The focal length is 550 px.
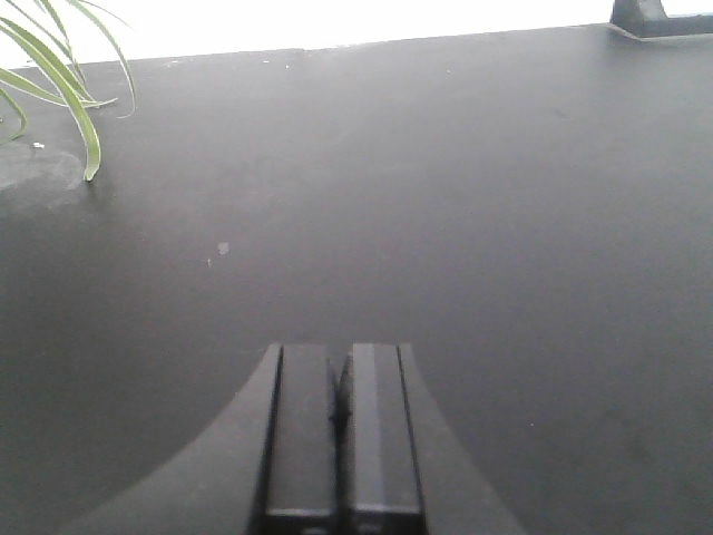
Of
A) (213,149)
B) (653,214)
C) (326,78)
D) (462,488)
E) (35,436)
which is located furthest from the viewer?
(326,78)

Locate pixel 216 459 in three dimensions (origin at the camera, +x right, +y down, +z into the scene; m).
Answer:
(-0.018, 0.031, 0.079)

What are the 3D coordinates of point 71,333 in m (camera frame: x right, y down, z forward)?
(-0.161, 0.054, 0.329)

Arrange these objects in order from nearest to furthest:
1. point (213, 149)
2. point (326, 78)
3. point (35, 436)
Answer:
point (35, 436), point (213, 149), point (326, 78)

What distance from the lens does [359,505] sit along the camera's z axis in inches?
2.97

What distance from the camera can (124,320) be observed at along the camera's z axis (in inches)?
13.23

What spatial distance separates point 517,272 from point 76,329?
0.892ft

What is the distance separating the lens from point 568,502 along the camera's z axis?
219 mm

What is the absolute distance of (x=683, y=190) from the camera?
1.350ft

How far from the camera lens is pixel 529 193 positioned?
0.423m

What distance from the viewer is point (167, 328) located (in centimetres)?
32.7

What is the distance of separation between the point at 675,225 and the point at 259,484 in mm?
385

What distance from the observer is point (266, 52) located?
841 millimetres

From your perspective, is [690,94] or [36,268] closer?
[36,268]

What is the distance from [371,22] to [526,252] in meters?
0.610

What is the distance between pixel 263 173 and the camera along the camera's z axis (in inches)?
19.25

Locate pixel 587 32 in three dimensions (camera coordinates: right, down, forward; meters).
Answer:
(0.344, -0.296, 0.782)

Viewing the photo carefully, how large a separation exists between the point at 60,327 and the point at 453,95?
0.456 m

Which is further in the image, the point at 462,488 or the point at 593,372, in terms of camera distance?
the point at 593,372

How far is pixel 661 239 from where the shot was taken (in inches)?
14.30

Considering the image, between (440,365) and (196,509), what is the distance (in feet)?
0.751

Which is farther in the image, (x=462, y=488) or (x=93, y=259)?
(x=93, y=259)

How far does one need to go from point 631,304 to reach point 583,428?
9.9 cm
